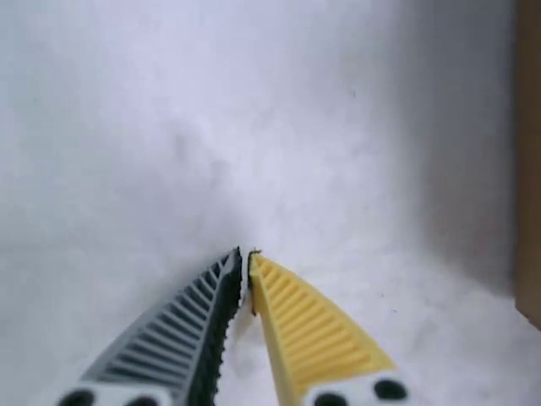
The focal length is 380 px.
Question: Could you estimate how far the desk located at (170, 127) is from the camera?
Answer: I'd say 5.3 inches.

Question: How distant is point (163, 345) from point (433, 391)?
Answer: Looks like 4.1 inches.

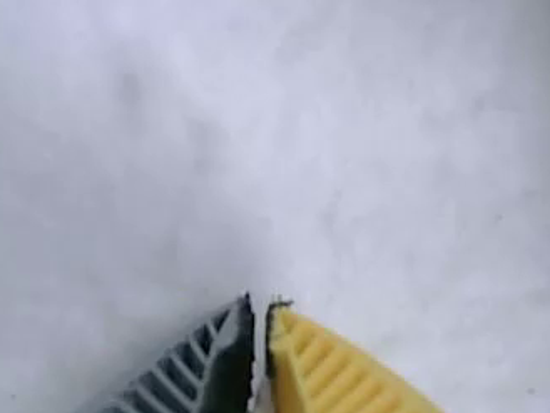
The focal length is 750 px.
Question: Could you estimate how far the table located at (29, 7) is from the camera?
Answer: I'd say 5.4 inches.

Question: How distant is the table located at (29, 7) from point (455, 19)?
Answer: Looks like 2.9 inches.

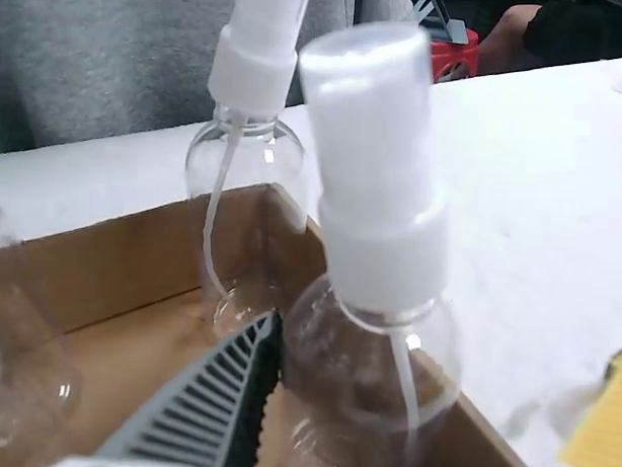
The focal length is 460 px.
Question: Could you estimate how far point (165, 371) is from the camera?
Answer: I'd say 8.0 inches.

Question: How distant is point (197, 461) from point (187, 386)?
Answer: Looks like 0.6 inches.

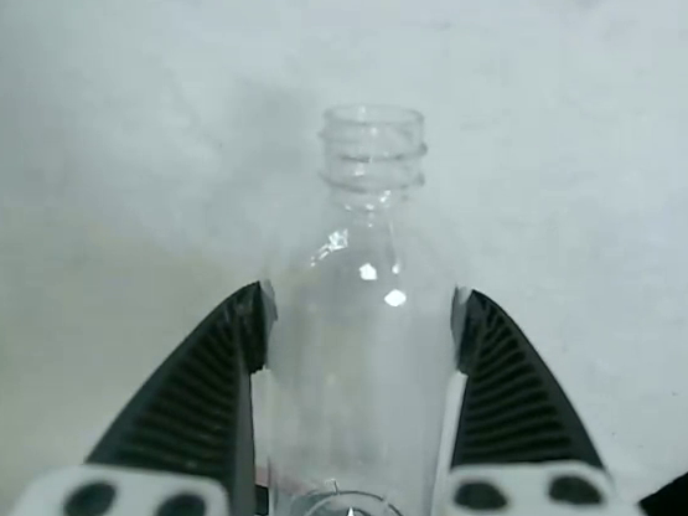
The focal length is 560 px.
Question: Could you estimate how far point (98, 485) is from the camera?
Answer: I'd say 3.0 inches.

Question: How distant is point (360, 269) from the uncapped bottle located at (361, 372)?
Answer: Looks like 1.2 inches.

